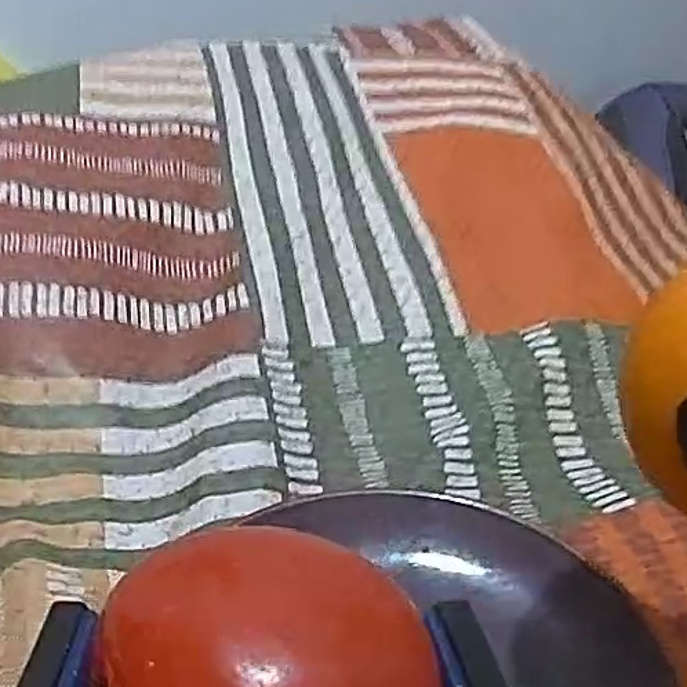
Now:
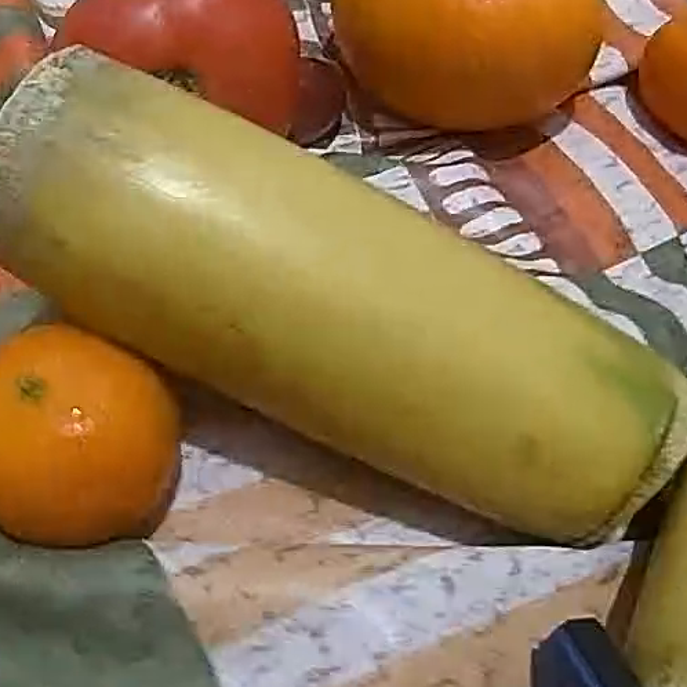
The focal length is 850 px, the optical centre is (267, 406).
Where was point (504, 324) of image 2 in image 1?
out of view
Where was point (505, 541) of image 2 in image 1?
out of view
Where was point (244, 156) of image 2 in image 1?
out of view
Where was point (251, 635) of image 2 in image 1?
out of view
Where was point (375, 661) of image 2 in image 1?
out of view
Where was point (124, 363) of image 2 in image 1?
out of view
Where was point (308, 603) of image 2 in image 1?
out of view
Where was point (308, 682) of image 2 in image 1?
out of view
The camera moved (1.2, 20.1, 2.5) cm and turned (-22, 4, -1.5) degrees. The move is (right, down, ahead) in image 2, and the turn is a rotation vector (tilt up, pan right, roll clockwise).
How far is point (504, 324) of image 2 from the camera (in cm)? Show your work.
Same point in image 1: out of view, so can't triangulate
Depth by eye ≈ 11.2 cm
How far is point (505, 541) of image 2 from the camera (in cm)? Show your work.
Same point in image 1: out of view, so can't triangulate
Depth by eye ≈ 12.3 cm
